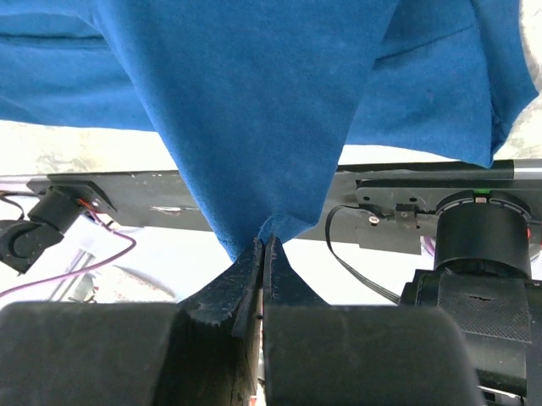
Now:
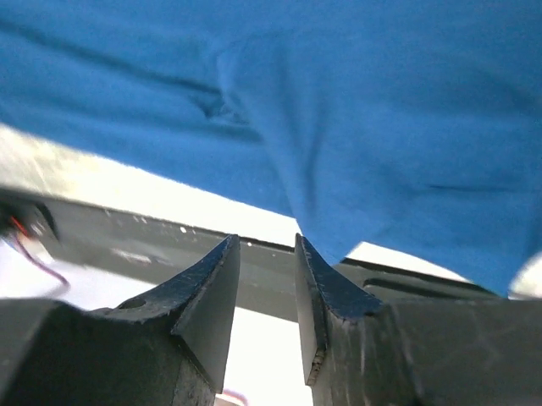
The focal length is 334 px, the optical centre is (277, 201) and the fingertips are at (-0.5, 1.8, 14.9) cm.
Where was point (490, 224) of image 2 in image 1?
[444, 85]
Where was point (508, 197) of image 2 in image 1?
[446, 47]
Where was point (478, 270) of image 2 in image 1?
[451, 144]
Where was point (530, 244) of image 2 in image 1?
[497, 90]
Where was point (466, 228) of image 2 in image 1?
[419, 98]
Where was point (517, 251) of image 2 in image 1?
[484, 109]
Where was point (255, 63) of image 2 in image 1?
out of view
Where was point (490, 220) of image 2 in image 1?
[441, 80]
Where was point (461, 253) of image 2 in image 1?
[425, 129]
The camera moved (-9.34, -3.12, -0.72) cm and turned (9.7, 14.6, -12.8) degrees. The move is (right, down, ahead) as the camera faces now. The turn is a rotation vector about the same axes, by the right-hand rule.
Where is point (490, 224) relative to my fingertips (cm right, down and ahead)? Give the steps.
Same point in image 1: (444, 85)
Lens distortion: small
Corrected for the turn = (444, 85) rotated by (-9.7, -14.6, 12.8) degrees = (357, 178)
Disparity in x = 357 - 490 = -133 px
Pixels from centre = 357 - 277 = 80 px
Depth = (focal length × move right - pixels from centre × move ahead) / disparity = (334 × (-9.34) - 80 × (-0.72)) / (-133) = (-3119.56 - (-57.6)) / (-133) = -3061.96 / (-133) = 23.0 cm
Right of the camera = (x - centre x) × depth / focal length = (490 - 277) × 23.0 / 334 = 14.7 cm
Down from the camera = (y - centre y) × depth / focal length = (224 - 201) × 23.0 / 334 = 1.6 cm
Offset = (right, down, depth) - fingertips = (14.7, 1.6, 23.0) - (-0.5, 1.8, 14.9) = (15.2, -0.2, 8.1) cm
Between the fingers? no
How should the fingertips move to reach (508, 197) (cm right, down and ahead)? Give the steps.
Same point in image 1: (446, 47)
Lens distortion: small
Corrected for the turn = (446, 47) rotated by (-9.7, -14.6, 12.8) degrees = (364, 148)
Disparity in x = 364 - 508 = -144 px
Pixels from centre = 364 - 277 = 87 px
Depth = (focal length × move right - pixels from centre × move ahead) / disparity = (334 × (-9.34) - 87 × (-0.72)) / (-144) = (-3119.56 - (-62.64)) / (-144) = -3056.92 / (-144) = 21.2 cm
Right of the camera = (x - centre x) × depth / focal length = (508 - 277) × 21.2 / 334 = 14.7 cm
Down from the camera = (y - centre y) × depth / focal length = (197 - 201) × 21.2 / 334 = -0.3 cm
Offset = (right, down, depth) - fingertips = (14.7, -0.3, 21.2) - (-0.5, 1.8, 14.9) = (15.2, -2.1, 6.3) cm
Between the fingers? no
